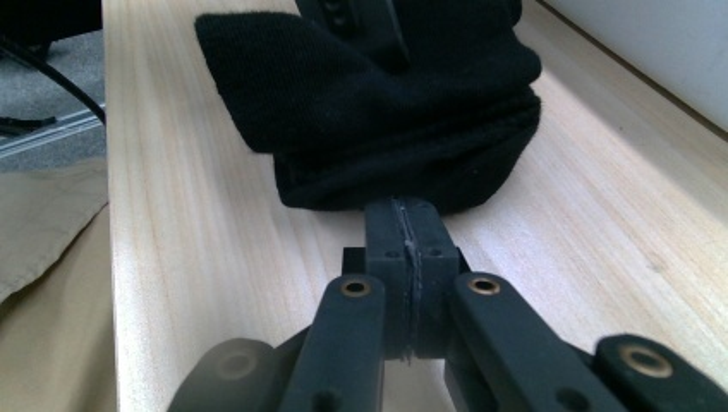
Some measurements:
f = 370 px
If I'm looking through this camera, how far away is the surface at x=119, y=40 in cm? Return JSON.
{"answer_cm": 18.6}

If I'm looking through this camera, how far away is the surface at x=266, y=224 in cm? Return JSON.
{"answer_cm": 12.3}

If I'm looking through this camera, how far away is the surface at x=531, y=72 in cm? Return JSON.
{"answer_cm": 9.4}

